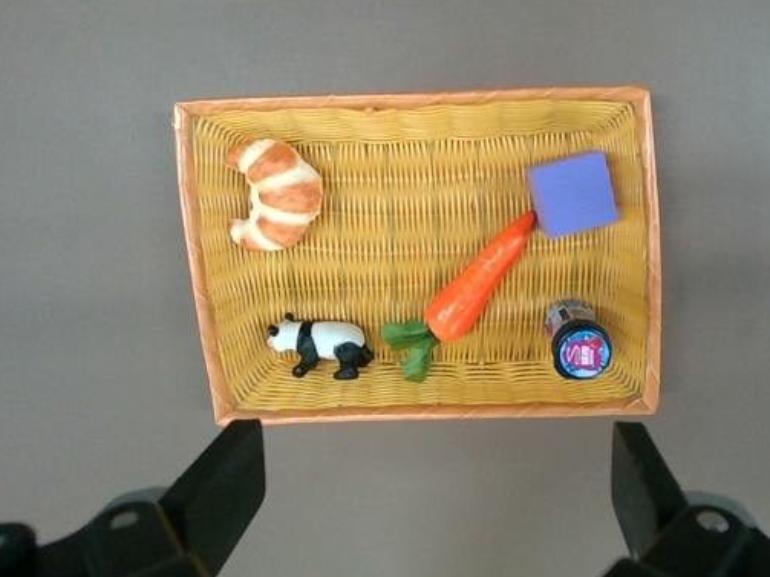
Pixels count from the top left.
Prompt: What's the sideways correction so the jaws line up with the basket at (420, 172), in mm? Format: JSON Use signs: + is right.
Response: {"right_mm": -41}

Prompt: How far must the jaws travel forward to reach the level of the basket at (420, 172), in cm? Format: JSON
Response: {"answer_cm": 39.8}

